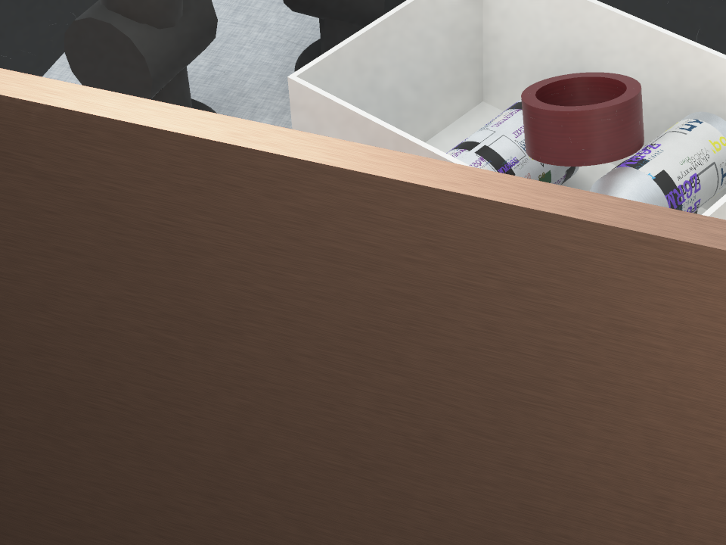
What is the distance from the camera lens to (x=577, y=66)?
1584 millimetres

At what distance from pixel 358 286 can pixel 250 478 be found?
18.6 cm

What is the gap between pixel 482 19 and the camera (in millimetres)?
1640

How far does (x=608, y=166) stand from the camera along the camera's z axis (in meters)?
1.619

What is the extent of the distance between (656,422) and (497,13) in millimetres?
862

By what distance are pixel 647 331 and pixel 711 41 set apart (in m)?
2.389

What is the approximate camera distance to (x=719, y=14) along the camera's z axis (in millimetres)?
3142

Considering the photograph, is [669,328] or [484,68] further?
[484,68]

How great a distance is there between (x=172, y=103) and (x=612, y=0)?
1.771 metres

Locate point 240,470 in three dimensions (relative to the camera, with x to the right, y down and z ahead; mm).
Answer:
(-70, 113, 975)

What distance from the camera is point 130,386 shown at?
96.4 cm

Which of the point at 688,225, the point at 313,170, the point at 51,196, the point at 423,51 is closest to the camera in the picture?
the point at 688,225

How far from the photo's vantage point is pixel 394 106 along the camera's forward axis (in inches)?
62.72

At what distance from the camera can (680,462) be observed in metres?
0.833

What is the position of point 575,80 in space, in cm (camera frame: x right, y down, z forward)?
(18.2, -16.4, 146.2)

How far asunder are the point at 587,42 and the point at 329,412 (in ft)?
2.432

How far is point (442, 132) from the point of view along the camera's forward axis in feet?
5.481

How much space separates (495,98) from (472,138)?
175 mm

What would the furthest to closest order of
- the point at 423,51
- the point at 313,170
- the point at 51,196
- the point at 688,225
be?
the point at 423,51 → the point at 51,196 → the point at 313,170 → the point at 688,225

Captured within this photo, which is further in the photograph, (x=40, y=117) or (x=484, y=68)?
(x=484, y=68)

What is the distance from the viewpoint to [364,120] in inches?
55.85

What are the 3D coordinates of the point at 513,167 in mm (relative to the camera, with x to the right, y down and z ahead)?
(133, -92, 1504)
